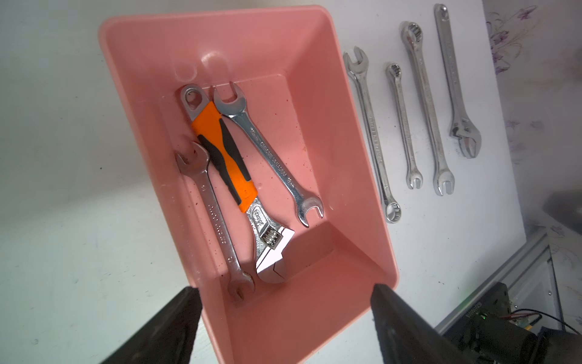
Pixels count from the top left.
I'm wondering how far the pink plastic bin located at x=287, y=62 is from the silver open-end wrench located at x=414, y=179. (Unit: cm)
25 centimeters
